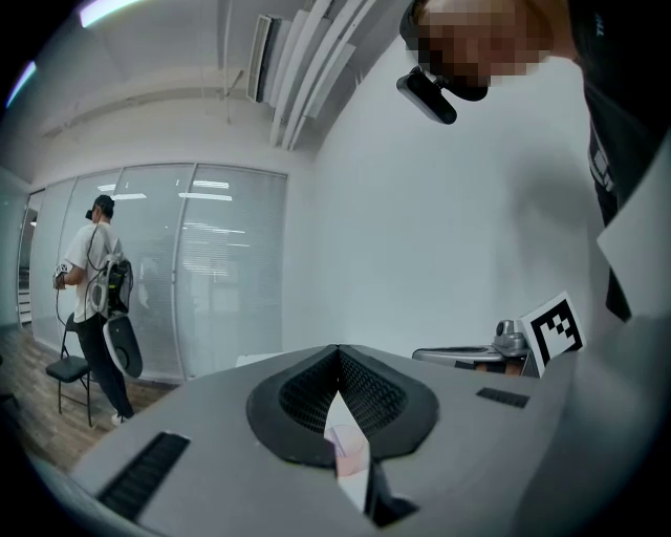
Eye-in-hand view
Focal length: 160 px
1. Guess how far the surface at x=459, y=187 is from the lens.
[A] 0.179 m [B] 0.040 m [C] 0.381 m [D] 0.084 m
C
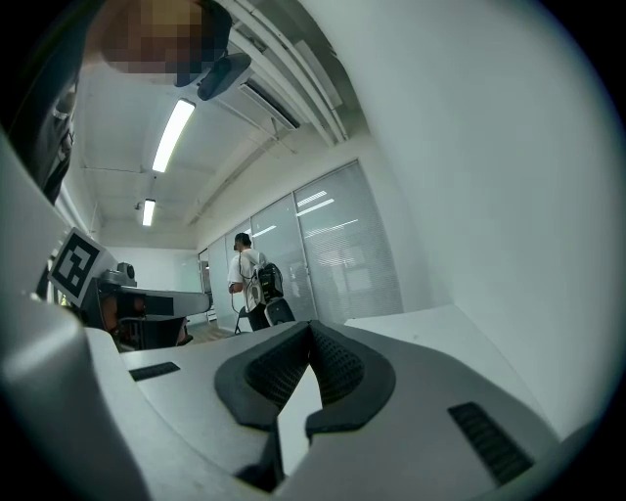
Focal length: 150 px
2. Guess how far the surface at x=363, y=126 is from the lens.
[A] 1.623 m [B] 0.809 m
A
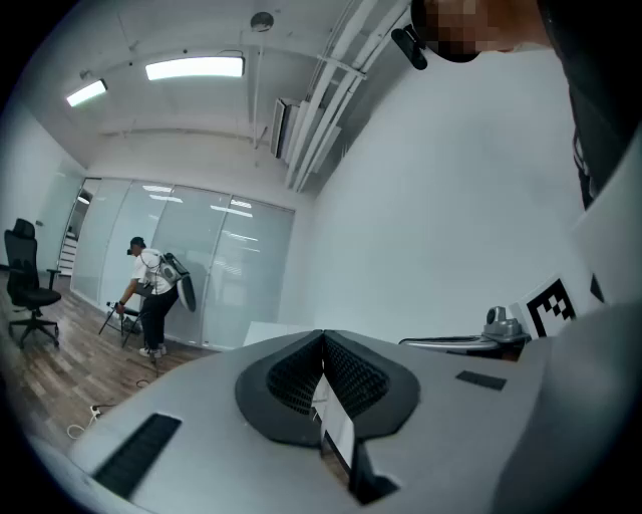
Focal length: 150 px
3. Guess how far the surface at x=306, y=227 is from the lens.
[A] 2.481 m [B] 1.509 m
A
